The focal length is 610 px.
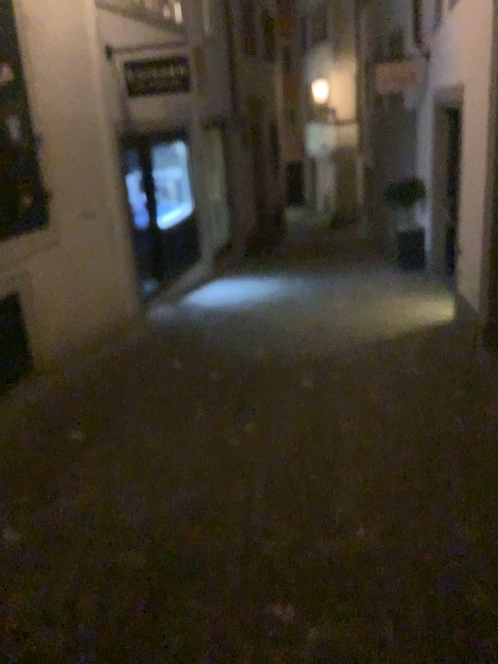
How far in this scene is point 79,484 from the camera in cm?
330

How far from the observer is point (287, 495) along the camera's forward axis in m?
3.12

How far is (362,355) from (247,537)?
8.03ft

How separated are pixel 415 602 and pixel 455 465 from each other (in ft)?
3.81

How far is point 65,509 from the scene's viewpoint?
3.05 m

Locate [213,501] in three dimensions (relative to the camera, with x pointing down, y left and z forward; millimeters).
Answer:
(847, 175, 3098)

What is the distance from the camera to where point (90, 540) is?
9.11 feet

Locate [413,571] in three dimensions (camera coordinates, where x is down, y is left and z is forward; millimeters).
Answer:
(934, -641, 2421)

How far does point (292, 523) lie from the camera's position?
9.34 feet

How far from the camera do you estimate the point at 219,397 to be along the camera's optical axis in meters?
4.41

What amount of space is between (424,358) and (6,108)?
3.56 metres

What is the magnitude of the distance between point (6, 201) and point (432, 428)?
3.25 m

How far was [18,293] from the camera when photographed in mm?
4551

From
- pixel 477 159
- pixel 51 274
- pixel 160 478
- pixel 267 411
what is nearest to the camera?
pixel 160 478

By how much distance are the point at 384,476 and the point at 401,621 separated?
1.11m

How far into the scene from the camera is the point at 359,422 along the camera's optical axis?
3938 mm

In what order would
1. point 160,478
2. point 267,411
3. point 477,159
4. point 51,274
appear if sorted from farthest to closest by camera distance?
point 51,274 → point 477,159 → point 267,411 → point 160,478

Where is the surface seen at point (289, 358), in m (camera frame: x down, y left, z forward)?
(0.21, -0.33, 4.99)

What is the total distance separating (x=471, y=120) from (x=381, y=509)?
10.1 feet

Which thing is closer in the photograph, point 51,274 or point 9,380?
point 9,380

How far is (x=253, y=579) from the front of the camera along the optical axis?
242cm

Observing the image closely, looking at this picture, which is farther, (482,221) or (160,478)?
(482,221)
